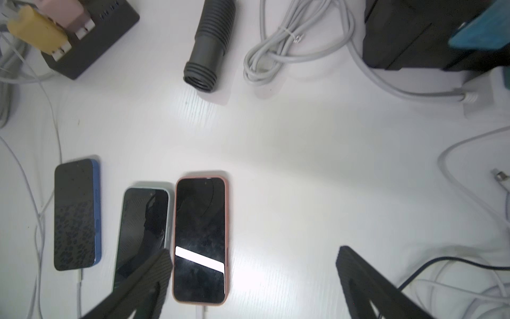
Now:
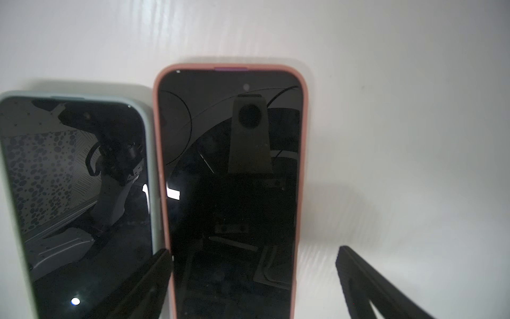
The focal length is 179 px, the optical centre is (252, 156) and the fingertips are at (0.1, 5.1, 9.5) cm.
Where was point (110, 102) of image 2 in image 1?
[159, 189]
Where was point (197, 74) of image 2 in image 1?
[189, 180]
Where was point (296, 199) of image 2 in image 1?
[224, 233]
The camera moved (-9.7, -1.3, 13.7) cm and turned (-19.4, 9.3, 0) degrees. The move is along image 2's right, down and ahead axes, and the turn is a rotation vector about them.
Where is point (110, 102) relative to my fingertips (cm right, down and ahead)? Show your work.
Match in image 1: (159, 189)
Lens distortion: small, but non-square pixels can throw off triangulation
Depth by eye ≈ 8.4 cm
Right of the camera ≈ -6.7 cm
Down from the camera ≈ -2.3 cm
Offset = (right, down, depth) − fingertips = (-6.7, -2.3, 8.4) − (0.1, 5.1, 9.5) = (-6.8, -7.4, -1.1) cm
Would the fingertips close on that exact spot? no
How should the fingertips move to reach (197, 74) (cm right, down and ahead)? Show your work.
Match in image 1: (189, 180)
Lens distortion: small
Corrected for the turn = (189, 180) rotated by (19.4, -9.3, 0) degrees = (153, 118)
Parallax in x = 153 − 197 = -44 px
Pixels from centre = 153 − 252 = -99 px
Depth = (focal length × move right − pixels from centre × move ahead) ÷ parallax = (179 × (-9.7) − (-99) × 13.7) ÷ (-44) = (-1736.3 − (-1356.3)) ÷ (-44) = -380 ÷ (-44) = 8.6 cm
Right of the camera ≈ -2.7 cm
Down from the camera ≈ -3.7 cm
Offset = (right, down, depth) − fingertips = (-2.7, -3.7, 8.6) − (0.1, 5.1, 9.5) = (-2.8, -8.8, -0.9) cm
Would the fingertips close on that exact spot? no
